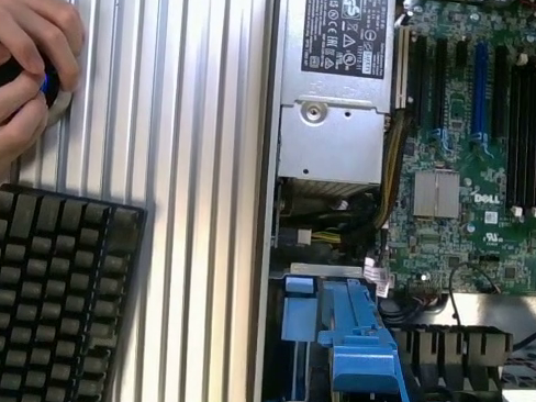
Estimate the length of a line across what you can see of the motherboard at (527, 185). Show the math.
Actual size ≈ 28.7 cm
Edges: (523, 295), (535, 5)
Size in the image = sqrt((535 - 523)^2 + (295 - 5)^2) = 290 px
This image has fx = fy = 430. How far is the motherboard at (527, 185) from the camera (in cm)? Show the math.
Depth = focal length * actual size / size in the image = 430 * 28.7 / 290 = 42.6 cm
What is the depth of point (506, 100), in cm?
42.2
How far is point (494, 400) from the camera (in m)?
0.33
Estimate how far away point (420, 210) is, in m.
0.40
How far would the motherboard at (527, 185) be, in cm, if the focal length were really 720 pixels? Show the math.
Depth = focal length * actual size / size in the image = 720 * 28.7 / 290 = 71.3 cm
